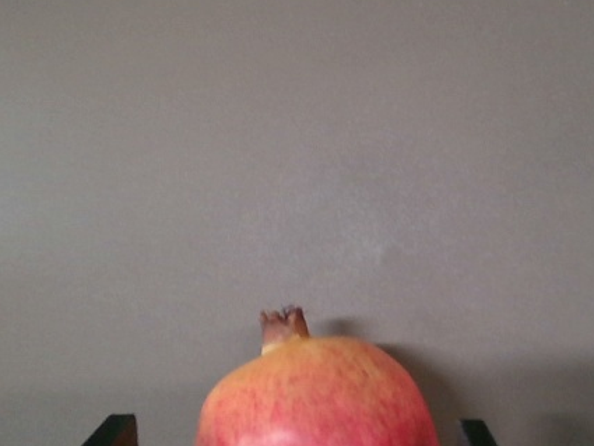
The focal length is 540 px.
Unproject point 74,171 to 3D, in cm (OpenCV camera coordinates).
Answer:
(-10.9, -2.5, 27.4)

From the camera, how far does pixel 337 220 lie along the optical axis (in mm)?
219

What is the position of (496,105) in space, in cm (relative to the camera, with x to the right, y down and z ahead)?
(7.6, -4.5, 20.1)

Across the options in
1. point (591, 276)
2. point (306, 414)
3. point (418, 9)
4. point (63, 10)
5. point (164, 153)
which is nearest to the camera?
point (306, 414)

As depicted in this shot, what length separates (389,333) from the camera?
204 millimetres

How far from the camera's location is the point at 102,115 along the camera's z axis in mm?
273

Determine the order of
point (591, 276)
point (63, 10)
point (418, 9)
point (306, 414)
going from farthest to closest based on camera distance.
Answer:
point (63, 10)
point (418, 9)
point (591, 276)
point (306, 414)

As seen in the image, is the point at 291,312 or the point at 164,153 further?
the point at 164,153

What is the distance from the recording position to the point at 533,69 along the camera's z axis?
198 mm

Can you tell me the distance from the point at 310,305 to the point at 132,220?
9.7 centimetres

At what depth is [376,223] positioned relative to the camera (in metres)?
0.212

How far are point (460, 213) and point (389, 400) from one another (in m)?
0.084

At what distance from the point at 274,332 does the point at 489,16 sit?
146 millimetres

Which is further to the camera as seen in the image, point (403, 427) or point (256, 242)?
point (256, 242)

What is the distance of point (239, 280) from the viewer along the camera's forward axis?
0.758ft

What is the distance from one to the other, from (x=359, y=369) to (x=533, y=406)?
76 millimetres

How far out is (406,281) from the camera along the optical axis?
0.204 meters

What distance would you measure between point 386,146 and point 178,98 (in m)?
0.104

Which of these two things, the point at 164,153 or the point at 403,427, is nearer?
the point at 403,427

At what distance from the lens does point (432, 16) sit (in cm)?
21.6

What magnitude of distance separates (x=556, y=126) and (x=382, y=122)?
66 mm

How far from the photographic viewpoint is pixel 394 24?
0.728 feet

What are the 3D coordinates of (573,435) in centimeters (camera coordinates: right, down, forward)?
(9.4, 7.2, 17.5)
